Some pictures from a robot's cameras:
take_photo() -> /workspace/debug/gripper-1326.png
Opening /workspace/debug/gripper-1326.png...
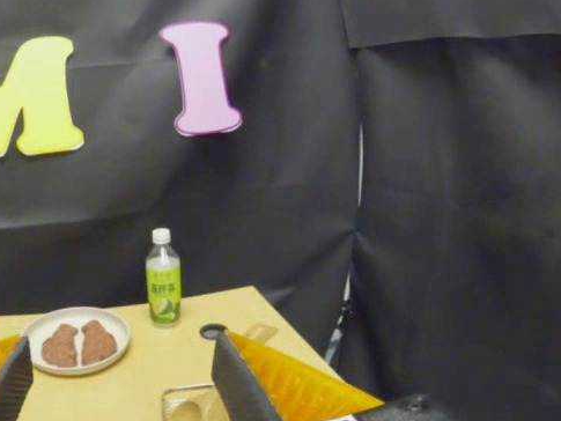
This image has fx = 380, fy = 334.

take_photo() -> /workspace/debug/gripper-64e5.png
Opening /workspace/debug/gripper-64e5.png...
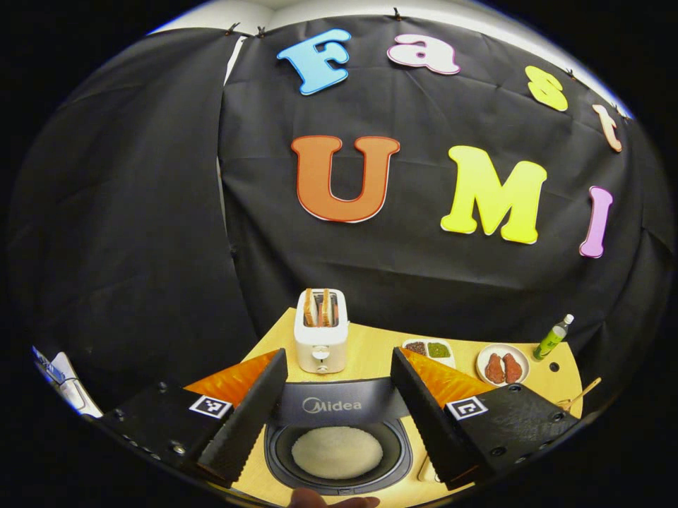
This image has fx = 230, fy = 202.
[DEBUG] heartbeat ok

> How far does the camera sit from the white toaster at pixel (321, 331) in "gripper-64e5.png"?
approximately 16.7 in
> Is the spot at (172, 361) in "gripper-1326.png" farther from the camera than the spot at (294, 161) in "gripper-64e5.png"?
no
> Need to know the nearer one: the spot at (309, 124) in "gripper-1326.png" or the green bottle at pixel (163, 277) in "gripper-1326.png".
the green bottle at pixel (163, 277) in "gripper-1326.png"
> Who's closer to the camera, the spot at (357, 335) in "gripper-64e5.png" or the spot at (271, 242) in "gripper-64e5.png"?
the spot at (357, 335) in "gripper-64e5.png"
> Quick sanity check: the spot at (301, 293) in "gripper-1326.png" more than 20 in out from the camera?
yes
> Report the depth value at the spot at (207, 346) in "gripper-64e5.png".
approximately 28.8 in
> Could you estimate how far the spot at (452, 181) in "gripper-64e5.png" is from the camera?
approximately 21.3 in
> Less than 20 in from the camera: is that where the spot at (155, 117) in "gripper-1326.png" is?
no
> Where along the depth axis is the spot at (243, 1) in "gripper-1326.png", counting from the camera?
approximately 32.4 in
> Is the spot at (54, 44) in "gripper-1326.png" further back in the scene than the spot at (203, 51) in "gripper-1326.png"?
no
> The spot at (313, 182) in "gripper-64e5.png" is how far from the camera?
approximately 26.1 in
